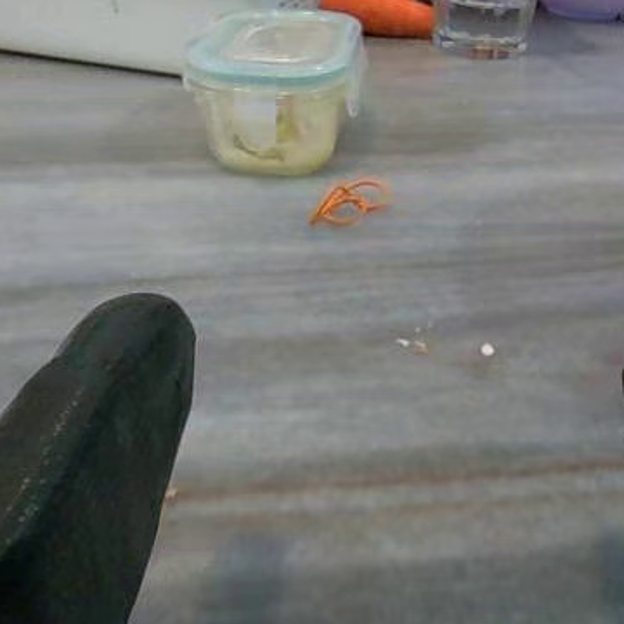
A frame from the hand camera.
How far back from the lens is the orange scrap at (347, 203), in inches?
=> ~10.8 in.
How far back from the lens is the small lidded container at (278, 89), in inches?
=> ~10.3 in.
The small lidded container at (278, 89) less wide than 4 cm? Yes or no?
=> No.
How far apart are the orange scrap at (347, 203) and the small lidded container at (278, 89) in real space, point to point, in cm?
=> ~5.0 cm.
